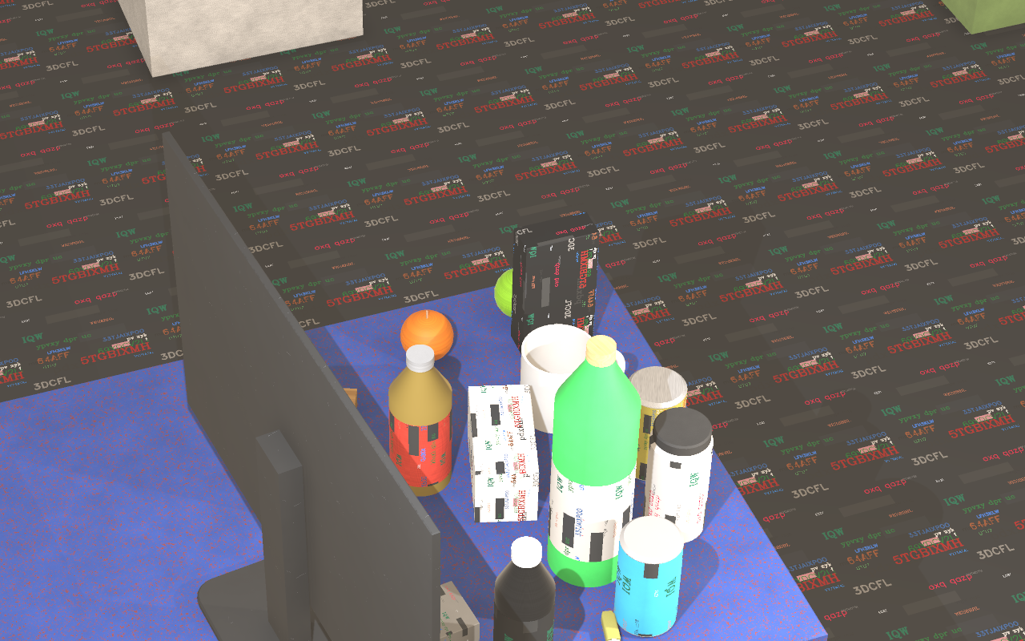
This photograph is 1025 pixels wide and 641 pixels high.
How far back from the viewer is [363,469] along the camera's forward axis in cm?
210.6

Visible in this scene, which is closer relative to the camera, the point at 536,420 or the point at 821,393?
the point at 536,420

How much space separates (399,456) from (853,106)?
2.34 metres

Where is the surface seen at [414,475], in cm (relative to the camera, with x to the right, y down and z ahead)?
(-10.7, 17.0, 261.4)

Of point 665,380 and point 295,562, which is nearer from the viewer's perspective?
point 295,562

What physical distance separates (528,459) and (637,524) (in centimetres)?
18.0

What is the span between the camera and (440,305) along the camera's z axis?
2.87m

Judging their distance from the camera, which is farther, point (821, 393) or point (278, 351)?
point (821, 393)

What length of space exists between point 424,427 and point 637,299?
176.1cm

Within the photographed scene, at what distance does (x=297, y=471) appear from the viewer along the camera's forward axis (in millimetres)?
2279

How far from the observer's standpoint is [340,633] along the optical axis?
2.34 m

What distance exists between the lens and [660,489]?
2537mm

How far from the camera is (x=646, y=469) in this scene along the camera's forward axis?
8.671ft

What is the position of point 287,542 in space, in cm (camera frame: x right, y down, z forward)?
(-22.1, 21.7, 233.5)

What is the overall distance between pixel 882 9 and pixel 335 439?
3.07 metres

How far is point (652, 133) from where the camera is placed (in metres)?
4.65

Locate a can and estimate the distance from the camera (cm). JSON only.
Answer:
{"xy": [648, 575], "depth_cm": 242.4}

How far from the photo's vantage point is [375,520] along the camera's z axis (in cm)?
211.8
